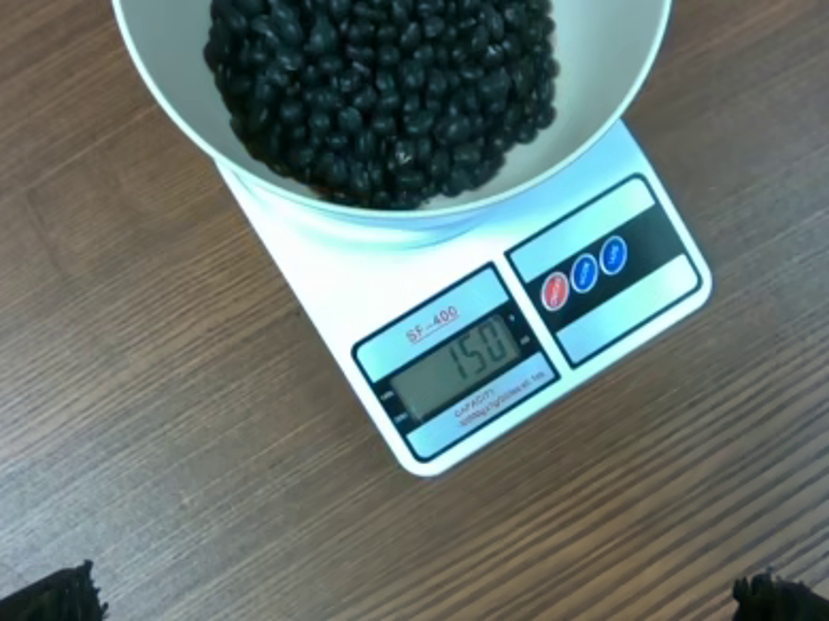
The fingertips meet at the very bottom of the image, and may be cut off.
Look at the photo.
**Question:** Which is closer to the end-of-arm tool, the white bowl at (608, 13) or the scale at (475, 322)?
**Answer:** Looks like the scale.

